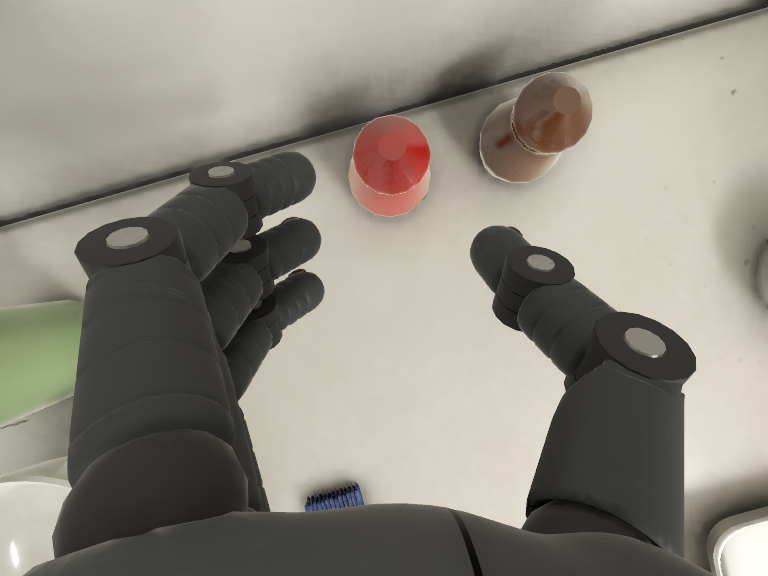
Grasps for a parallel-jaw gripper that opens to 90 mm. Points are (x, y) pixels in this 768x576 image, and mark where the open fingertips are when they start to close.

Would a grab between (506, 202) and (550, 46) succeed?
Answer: Yes

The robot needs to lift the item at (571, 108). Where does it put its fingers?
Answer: [[493, 88], [566, 176]]

